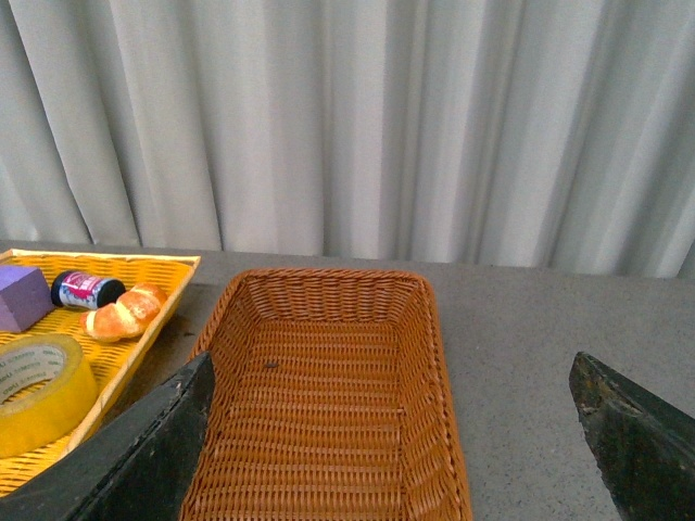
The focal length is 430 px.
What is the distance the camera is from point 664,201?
2.093ft

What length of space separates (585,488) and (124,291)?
0.549 m

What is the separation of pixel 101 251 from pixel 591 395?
0.779 m

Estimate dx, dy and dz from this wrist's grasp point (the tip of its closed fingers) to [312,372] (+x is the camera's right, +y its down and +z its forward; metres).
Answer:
(-0.046, 0.092, 0.361)

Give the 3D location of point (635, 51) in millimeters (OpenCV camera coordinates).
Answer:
(374, -279, 557)

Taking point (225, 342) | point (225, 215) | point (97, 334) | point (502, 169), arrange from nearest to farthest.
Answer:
1. point (225, 342)
2. point (97, 334)
3. point (502, 169)
4. point (225, 215)

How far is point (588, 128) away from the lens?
61.7cm

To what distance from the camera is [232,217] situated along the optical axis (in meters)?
0.708

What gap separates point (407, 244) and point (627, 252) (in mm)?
346

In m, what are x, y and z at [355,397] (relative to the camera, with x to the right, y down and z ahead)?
(0.008, 0.132, 0.432)

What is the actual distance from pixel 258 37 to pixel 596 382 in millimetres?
579

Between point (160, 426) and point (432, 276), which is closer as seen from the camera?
point (160, 426)

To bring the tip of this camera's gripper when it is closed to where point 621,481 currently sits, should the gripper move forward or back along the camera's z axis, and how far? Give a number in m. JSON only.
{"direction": "back", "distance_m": 0.017}

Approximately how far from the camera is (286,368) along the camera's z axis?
1.536 ft

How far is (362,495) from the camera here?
34.4 cm

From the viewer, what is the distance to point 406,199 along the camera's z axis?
2.278ft

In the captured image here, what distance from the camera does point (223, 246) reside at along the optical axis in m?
0.741

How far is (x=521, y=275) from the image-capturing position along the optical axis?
0.675m

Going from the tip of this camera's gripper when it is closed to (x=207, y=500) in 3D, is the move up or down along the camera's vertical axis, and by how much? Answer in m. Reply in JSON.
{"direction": "down", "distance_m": 0.162}

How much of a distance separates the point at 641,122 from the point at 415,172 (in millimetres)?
308

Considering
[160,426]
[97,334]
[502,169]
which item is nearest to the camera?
[160,426]

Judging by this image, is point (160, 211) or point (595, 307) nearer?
point (595, 307)

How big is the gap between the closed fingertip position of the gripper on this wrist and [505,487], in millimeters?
336

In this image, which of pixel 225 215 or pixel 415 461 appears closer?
pixel 415 461

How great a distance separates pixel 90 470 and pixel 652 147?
71.1 centimetres

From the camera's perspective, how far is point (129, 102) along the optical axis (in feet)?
2.012

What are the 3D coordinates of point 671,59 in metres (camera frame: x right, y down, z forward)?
(0.398, -0.255, 0.527)
